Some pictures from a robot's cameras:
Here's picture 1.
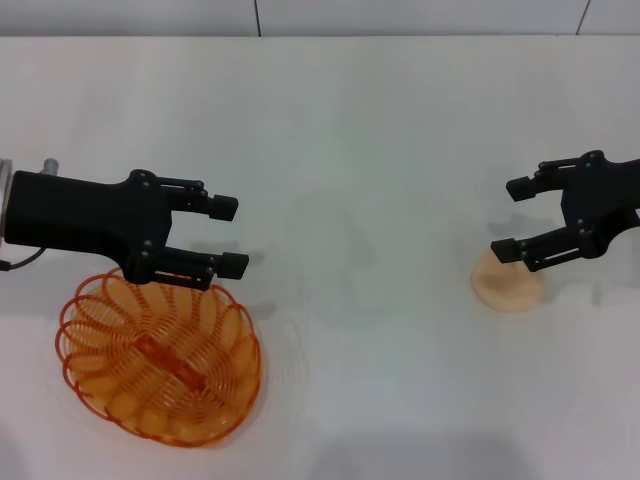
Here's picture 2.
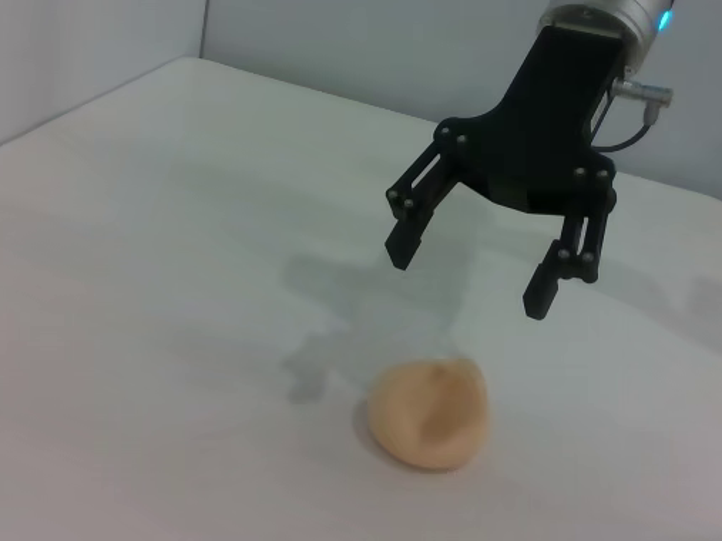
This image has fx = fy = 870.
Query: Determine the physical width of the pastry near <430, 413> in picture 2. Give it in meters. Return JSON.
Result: {"estimate_m": 0.062}
